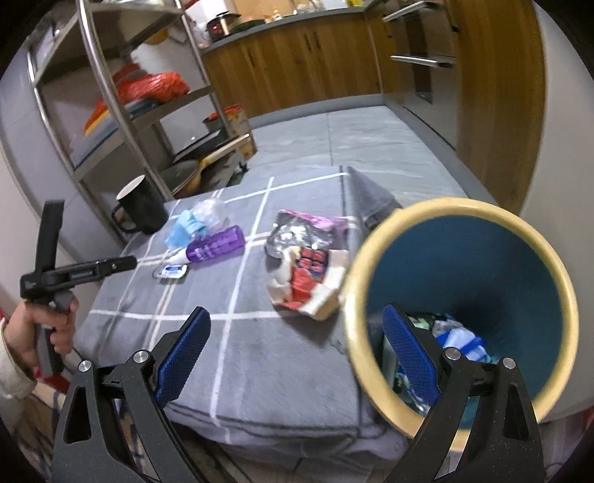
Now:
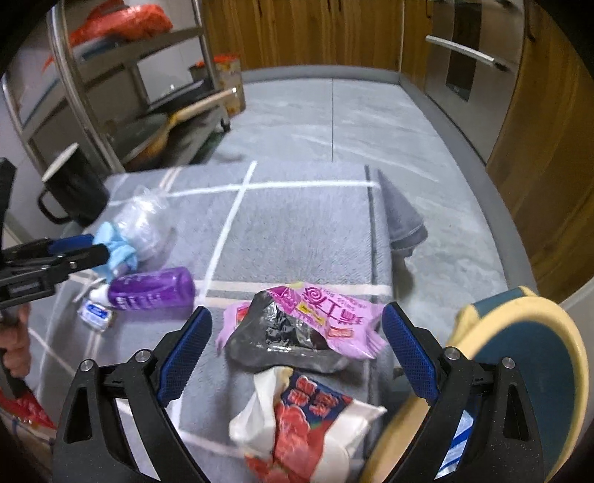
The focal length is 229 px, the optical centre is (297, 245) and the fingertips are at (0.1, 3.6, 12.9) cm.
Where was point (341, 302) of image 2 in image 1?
[326, 221]
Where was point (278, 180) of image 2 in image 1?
[288, 183]
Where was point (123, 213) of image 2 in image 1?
[194, 208]
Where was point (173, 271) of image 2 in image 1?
[233, 227]
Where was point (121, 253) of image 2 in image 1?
[196, 226]
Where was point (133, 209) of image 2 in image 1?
[201, 205]
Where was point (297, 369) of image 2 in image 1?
[303, 246]
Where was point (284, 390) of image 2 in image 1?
[296, 259]
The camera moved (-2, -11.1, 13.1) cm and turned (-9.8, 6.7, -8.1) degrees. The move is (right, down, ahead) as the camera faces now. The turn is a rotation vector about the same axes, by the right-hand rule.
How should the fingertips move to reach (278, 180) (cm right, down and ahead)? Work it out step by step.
Same point in image 1: (288, 183)
Lens distortion: small
With the camera's turn undone = (288, 183) rotated by (9.8, -6.7, 8.1) degrees = (272, 135)
Parallax in y = 135 - 180 = -45 px
Pixels from centre = 135 - 245 = -110 px
Depth = (focal length × move down - pixels from centre × move ahead) / parallax = (229 × (-11.1) - (-110) × 13.1) / (-45) = (-2541.9 - (-1441)) / (-45) = -1100.9 / (-45) = 24.5 cm
Right of the camera ≈ -2.1 cm
Down from the camera ≈ -7.2 cm
Offset = (right, down, depth) - fingertips = (-2.1, -7.2, 24.5) - (0.1, 3.6, 12.9) = (-2.2, -10.8, 11.6) cm
Between the fingers? no
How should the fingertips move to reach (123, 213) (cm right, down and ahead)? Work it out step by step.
Same point in image 1: (194, 208)
Lens distortion: significant, but it mostly cancels in the depth
With the camera's turn undone = (194, 208) rotated by (9.8, -6.7, 8.1) degrees = (164, 144)
Parallax in y = 144 - 213 = -69 px
Pixels from centre = 144 - 245 = -101 px
Depth = (focal length × move down - pixels from centre × move ahead) / parallax = (229 × (-11.1) - (-101) × 13.1) / (-69) = (-2541.9 - (-1323.1)) / (-69) = -1218.8 / (-69) = 17.7 cm
Right of the camera ≈ -17.3 cm
Down from the camera ≈ -3.1 cm
Offset = (right, down, depth) - fingertips = (-17.3, -3.1, 17.7) - (0.1, 3.6, 12.9) = (-17.4, -6.7, 4.8) cm
Between the fingers? no
